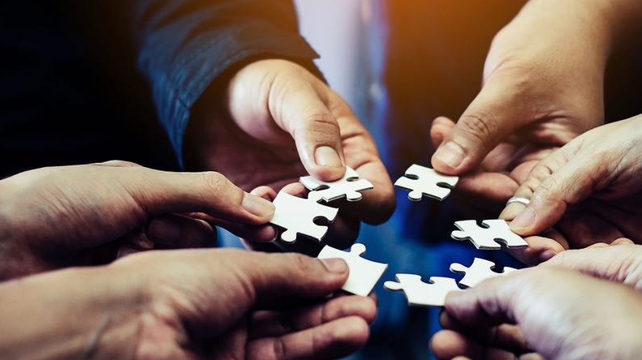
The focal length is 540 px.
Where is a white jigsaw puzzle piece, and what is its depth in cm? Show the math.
Location: (487, 233)
Edges: (451, 233), (527, 243)
Apparent size = √((527 - 451)² + (243 - 233)²) = 77 px
True size ≈ 4.5 cm
Distance = focal length × true size / apparent size = 540 × 4.5 / 77 = 31.6 cm
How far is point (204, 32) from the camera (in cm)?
40.2
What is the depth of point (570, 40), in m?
0.402
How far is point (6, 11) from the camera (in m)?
0.344
